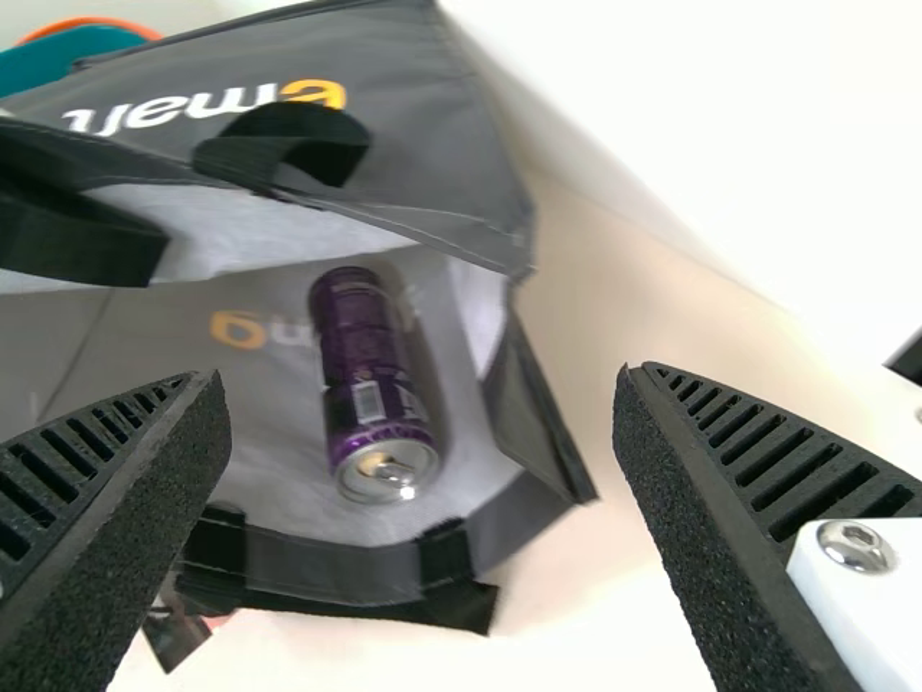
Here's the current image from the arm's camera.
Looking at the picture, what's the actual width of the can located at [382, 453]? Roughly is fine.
5 cm.

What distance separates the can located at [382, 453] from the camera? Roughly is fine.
28 cm.

